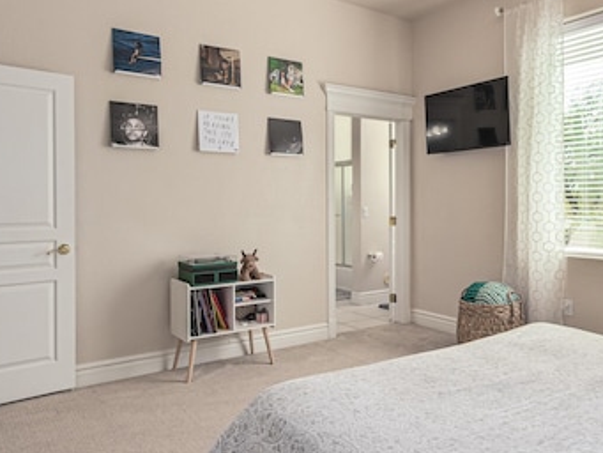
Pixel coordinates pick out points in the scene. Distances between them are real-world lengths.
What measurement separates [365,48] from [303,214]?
1588 mm

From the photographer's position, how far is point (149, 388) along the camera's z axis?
356 cm

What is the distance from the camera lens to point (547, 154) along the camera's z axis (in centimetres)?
355

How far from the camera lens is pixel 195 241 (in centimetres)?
401

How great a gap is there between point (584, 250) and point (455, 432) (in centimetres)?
265

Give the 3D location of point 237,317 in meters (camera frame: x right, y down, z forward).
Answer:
(-0.43, 0.64, 3.97)

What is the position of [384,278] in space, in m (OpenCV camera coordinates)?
(1.04, 0.63, 6.59)

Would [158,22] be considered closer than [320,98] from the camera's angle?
Yes

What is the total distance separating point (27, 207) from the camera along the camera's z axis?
11.1ft

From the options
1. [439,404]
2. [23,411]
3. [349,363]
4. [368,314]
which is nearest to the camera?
[439,404]

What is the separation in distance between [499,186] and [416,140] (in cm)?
106

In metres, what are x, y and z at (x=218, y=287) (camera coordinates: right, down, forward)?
(-0.53, 0.40, 3.73)

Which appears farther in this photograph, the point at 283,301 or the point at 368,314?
the point at 368,314

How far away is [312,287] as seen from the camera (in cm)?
454

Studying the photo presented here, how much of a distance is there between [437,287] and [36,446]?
316 cm

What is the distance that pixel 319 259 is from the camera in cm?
455

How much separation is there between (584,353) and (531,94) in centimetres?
228

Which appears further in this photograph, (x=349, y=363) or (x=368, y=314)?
(x=368, y=314)

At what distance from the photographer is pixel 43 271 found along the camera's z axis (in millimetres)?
3436

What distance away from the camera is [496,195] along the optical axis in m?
4.11

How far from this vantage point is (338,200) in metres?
7.72

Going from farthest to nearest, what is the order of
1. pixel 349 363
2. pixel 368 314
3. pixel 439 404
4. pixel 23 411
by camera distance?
pixel 368 314
pixel 349 363
pixel 23 411
pixel 439 404

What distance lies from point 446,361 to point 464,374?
0.45ft
